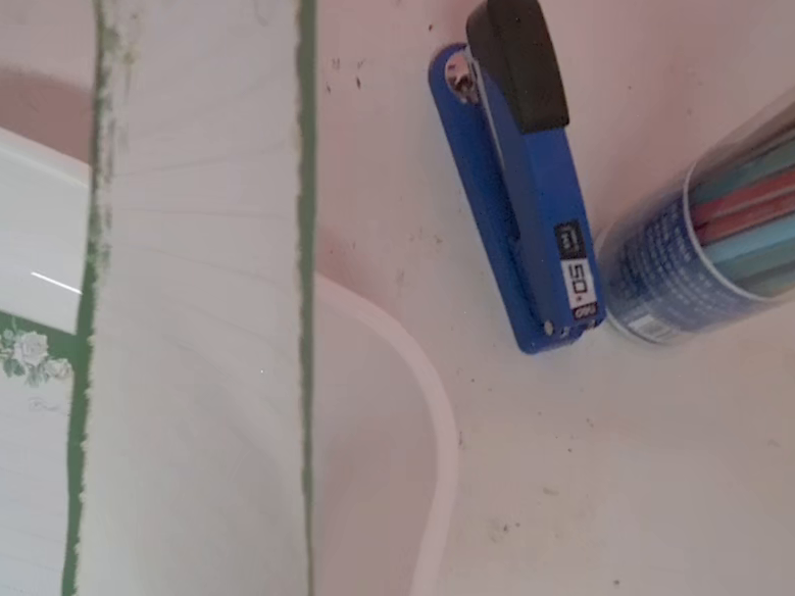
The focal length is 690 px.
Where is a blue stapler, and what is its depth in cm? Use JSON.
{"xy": [529, 176], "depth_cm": 31.3}
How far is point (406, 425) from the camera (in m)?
0.25
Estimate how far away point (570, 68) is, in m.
0.39
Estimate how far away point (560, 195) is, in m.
0.31
